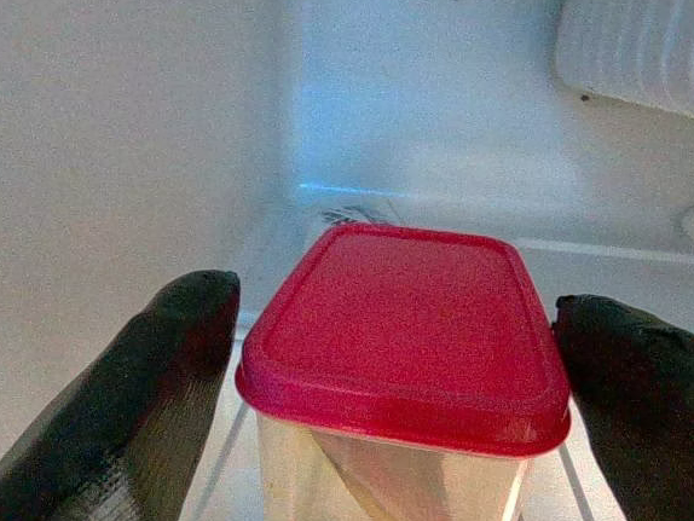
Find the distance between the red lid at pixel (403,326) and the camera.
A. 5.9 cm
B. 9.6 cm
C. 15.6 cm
B
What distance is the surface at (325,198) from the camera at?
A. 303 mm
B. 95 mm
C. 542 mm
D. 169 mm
A
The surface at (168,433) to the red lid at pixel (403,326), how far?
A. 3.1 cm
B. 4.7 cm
B
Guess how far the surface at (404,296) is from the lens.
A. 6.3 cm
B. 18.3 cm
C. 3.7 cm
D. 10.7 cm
D
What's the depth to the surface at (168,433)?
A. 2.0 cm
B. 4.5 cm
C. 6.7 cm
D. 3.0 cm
C
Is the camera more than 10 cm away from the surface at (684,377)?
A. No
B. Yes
A
